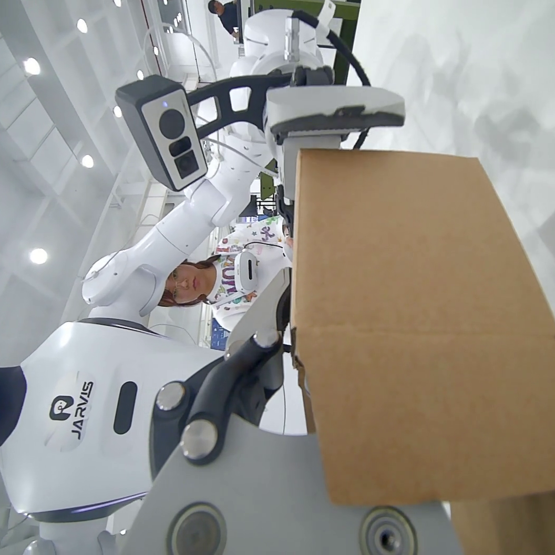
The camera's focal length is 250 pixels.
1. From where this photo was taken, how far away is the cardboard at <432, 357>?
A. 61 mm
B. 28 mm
A
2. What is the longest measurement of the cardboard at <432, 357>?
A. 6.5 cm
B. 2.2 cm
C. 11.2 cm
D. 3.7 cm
C
